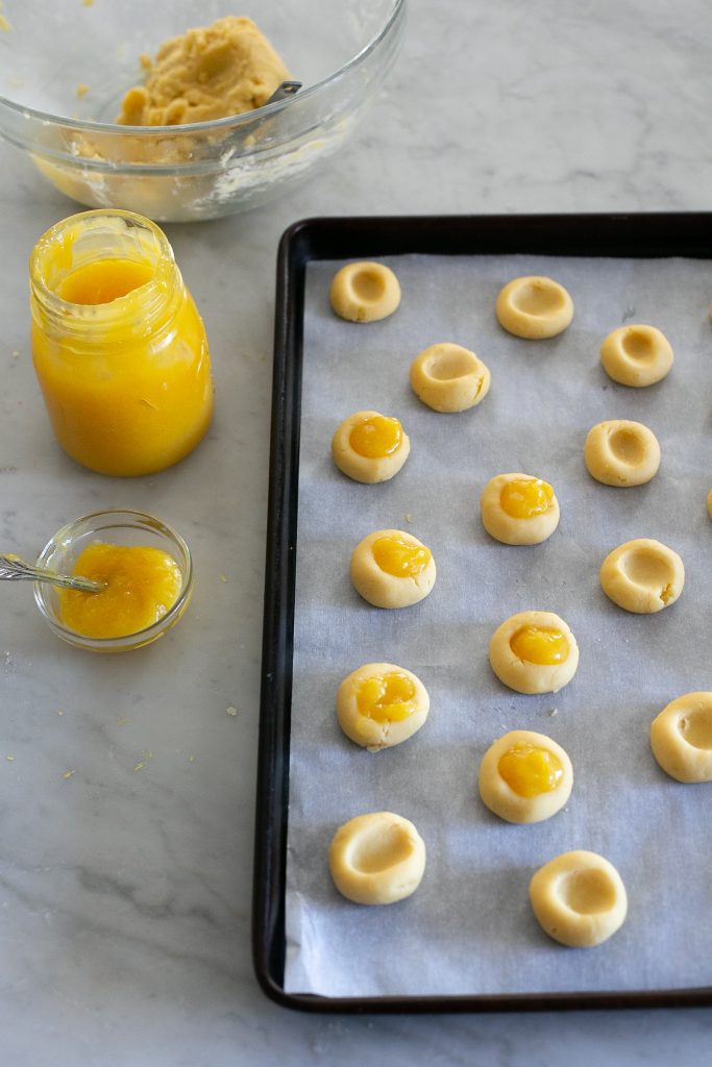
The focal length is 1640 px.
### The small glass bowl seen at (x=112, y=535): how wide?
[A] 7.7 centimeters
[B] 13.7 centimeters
[A]

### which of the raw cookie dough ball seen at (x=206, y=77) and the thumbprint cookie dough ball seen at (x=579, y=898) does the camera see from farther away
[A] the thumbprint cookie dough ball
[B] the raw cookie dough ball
[B]

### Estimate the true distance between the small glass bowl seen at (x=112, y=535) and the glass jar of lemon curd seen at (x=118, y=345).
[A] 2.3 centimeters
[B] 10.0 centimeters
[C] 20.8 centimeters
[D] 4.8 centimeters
[B]

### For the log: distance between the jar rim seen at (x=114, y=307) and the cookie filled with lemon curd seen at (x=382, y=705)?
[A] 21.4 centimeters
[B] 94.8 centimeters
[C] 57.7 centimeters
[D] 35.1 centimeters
[A]

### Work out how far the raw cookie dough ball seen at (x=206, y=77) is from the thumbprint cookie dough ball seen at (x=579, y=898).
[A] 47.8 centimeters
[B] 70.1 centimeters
[A]

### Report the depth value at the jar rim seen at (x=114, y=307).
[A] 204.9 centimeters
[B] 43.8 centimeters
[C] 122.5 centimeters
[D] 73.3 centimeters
[D]

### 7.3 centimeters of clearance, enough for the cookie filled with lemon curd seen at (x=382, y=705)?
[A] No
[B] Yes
[B]

